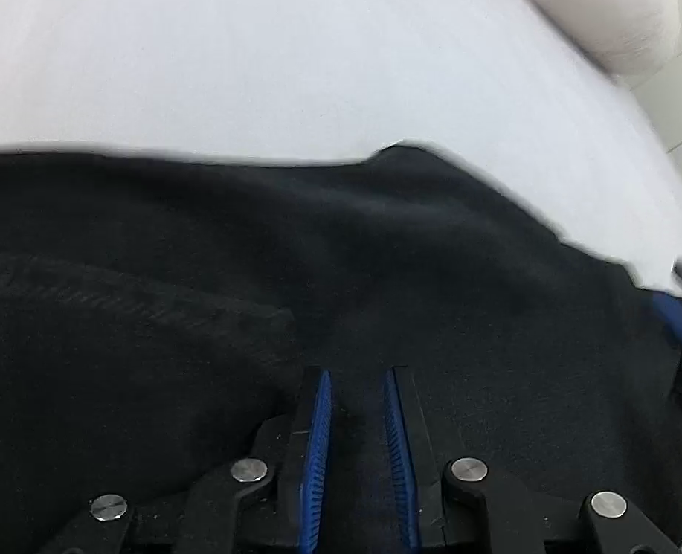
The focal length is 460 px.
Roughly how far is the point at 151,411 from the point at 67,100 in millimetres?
121

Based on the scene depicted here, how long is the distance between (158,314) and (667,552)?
11.6 cm

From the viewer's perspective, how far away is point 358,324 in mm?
141

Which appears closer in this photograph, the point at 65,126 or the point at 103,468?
the point at 103,468

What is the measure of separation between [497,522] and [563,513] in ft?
0.057

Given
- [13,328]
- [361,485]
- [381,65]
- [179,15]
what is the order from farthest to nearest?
[381,65] > [179,15] > [361,485] > [13,328]

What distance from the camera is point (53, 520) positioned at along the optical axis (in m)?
0.074

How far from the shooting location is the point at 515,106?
1.249 ft

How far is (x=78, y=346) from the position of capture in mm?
92

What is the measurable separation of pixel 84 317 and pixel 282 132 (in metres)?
0.127

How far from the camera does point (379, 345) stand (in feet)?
0.466

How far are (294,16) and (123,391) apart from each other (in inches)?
9.54

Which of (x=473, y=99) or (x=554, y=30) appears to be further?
(x=554, y=30)

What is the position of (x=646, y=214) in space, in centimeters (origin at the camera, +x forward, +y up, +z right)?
(50.6, 8.2, 40.1)

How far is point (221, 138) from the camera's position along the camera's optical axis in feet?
0.568

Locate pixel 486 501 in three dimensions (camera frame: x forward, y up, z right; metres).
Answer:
(0.066, -0.037, 0.023)

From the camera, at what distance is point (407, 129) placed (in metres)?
0.251

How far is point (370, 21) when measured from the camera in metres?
0.302

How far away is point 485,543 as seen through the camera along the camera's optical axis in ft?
0.190

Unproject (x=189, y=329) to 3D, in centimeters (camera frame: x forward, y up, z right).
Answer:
(10.9, -1.3, -3.7)

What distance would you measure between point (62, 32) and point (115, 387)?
0.516 ft

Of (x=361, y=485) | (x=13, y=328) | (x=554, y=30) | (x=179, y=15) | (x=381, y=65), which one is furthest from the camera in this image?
(x=554, y=30)

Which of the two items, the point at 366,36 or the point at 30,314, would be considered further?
the point at 366,36
